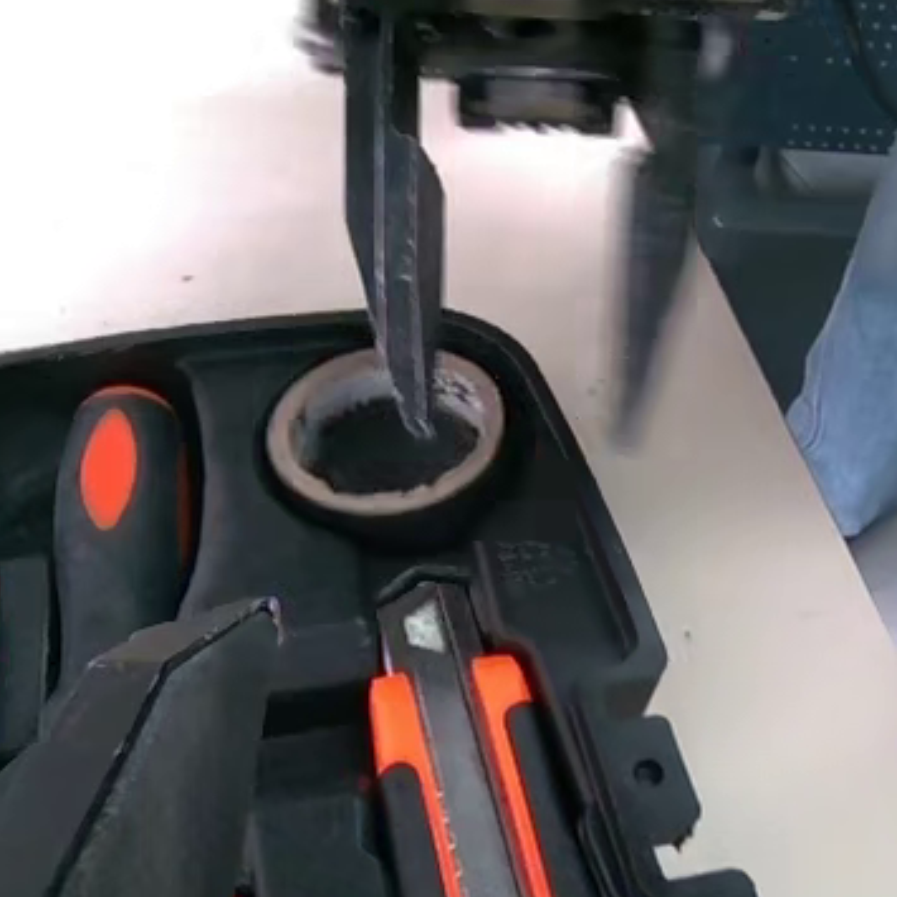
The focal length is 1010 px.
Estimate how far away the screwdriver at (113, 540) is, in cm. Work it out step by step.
Physical span ≈ 2.5 cm
Edge pixels: (54, 540), (190, 540)
Span in pixels = 190 − 54 = 136 px
Distance = focal length × physical span / span in pixels = 1010 × 2.5 / 136 = 18.6 cm
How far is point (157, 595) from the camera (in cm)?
18.5
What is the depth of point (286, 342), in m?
0.223
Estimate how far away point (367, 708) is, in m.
0.185
